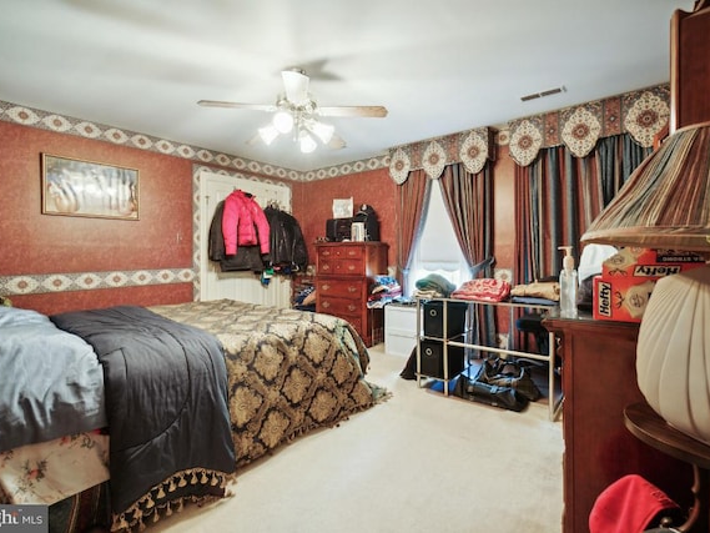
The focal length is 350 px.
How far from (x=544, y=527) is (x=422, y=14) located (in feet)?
8.24

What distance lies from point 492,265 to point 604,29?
2.16 m

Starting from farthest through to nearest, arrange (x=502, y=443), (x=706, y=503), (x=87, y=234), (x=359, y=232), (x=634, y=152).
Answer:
1. (x=359, y=232)
2. (x=87, y=234)
3. (x=634, y=152)
4. (x=502, y=443)
5. (x=706, y=503)

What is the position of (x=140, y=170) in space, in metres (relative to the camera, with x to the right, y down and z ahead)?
(-2.23, -1.00, 3.68)

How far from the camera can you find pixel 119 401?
145cm

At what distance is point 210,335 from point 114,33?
5.95 ft

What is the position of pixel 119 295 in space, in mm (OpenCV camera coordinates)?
(-2379, 291, 3575)

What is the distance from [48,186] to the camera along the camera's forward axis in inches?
124

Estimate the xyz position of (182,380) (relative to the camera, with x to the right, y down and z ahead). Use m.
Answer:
(-0.80, 0.53, 1.64)

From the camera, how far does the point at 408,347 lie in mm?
3731

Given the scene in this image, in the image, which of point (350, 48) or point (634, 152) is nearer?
point (350, 48)

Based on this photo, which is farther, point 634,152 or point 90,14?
point 634,152

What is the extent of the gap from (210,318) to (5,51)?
208cm

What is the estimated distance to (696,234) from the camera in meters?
0.54

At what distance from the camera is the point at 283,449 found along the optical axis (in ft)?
6.84

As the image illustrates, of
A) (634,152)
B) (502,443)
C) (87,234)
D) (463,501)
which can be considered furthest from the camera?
(87,234)

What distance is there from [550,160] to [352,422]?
2.92 m

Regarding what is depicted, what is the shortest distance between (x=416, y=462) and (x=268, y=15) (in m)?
2.56

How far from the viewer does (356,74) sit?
2.45 metres

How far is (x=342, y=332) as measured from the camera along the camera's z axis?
2515 mm

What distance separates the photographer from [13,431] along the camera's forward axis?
1.25 metres

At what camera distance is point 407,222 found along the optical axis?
4.24 meters
